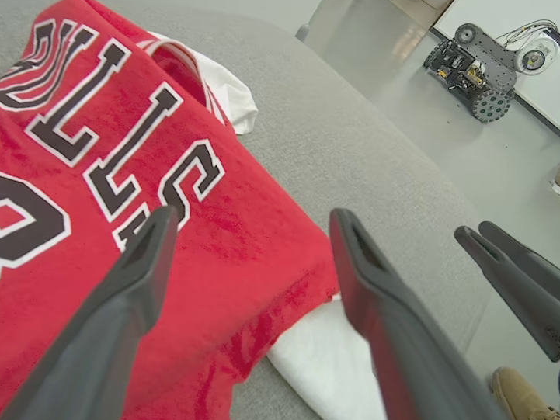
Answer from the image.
Query: What's the distance to the surface at x=307, y=0 from the camera position?
Result: The surface at x=307, y=0 sits about 1039mm away.
Query: please estimate depth for the surface at x=540, y=22
Result: Roughly 2224mm from the viewpoint.
Query: Figure out whether the surface at x=197, y=349 or the surface at x=271, y=296 is nearer the camera.
Result: The surface at x=197, y=349, by the look of it.
Query: Distance to the surface at x=454, y=262 exceeds distance to the surface at x=174, y=306 by how much?
Result: It's 245mm farther away.
Query: the surface at x=332, y=315 further than 100mm from cam
Write 1 for yes and 0 for no.
Result: 1
